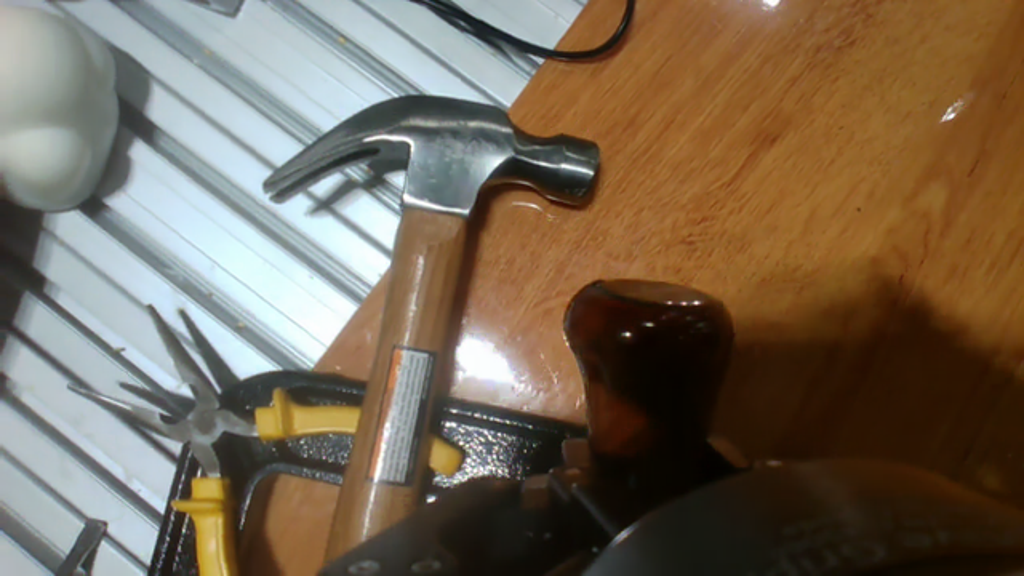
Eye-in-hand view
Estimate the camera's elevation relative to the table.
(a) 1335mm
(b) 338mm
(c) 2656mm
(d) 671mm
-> b
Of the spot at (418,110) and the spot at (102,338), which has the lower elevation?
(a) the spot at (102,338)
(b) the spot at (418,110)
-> a
